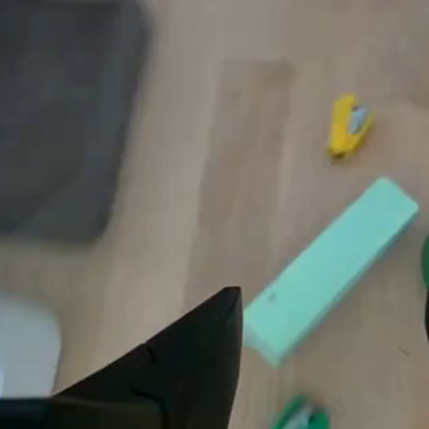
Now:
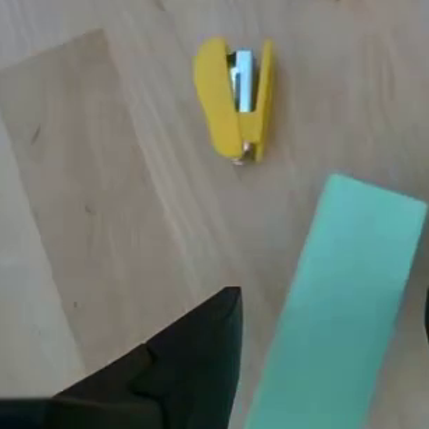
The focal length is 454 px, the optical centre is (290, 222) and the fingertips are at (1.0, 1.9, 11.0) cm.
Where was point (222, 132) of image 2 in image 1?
[336, 137]
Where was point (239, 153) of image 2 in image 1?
[338, 151]
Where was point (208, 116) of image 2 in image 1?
[333, 127]
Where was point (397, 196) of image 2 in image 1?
[406, 196]
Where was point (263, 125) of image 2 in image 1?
[355, 145]
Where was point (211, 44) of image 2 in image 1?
[347, 96]
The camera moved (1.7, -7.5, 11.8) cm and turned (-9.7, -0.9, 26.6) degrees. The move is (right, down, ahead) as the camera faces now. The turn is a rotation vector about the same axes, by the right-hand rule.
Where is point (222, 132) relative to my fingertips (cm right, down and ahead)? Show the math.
In image 1: (336, 137)
Lens distortion: small
Without the rotation = (336, 137) rotated by (9.7, 0.9, -26.6) degrees = (282, 42)
Disparity in y = 42 − 132 = -90 px
Pixels from centre = 42 − 222 = -180 px
Depth = (focal length × move down − pixels from centre × move ahead) / disparity = (454 × (-7.5) − (-180) × 11.8) / (-90) = (-3405 − (-2124)) / (-90) = -1281 / (-90) = 14.2 cm
Right of the camera = (x − centre x) × depth / focal length = (222 − 290) × 14.2 / 454 = -2.1 cm
Down from the camera = (y − centre y) × depth / focal length = (132 − 222) × 14.2 / 454 = -2.8 cm
From the fingertips = (right, down, depth) − fingertips = (-2.1, -2.8, 14.2) − (1.0, 1.9, 11.0) = (-3.1, -4.7, 3.2) cm
Between the fingers? no
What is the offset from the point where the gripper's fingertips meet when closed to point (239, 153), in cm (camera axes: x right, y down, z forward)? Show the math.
In image 1: (338, 151)
Lens distortion: small
Without the rotation = (338, 151) rotated by (9.7, 0.9, -26.6) degrees = (291, 55)
Disparity in y = 55 − 153 = -98 px
Pixels from centre = 55 − 222 = -167 px
Depth = (focal length × move down − pixels from centre × move ahead) / disparity = (454 × (-7.5) − (-167) × 11.8) / (-98) = (-3405 − (-1970.6)) / (-98) = -1434.4 / (-98) = 14.6 cm
Right of the camera = (x − centre x) × depth / focal length = (239 − 290) × 14.6 / 454 = -1.6 cm
Down from the camera = (y − centre y) × depth / focal length = (153 − 222) × 14.6 / 454 = -2.2 cm
From the fingertips = (right, down, depth) − fingertips = (-1.6, -2.2, 14.6) − (1.0, 1.9, 11.0) = (-2.6, -4.1, 3.6) cm
Between the fingers? no
